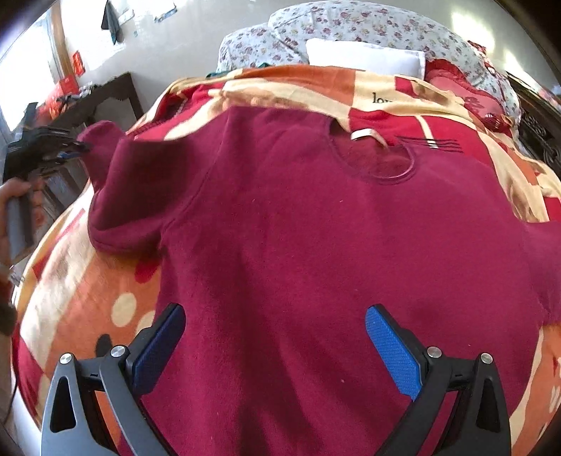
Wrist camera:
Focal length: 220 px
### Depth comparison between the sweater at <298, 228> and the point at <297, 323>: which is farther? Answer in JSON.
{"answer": "sweater at <298, 228>"}

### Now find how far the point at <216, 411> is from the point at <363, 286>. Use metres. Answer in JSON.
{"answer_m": 0.130}

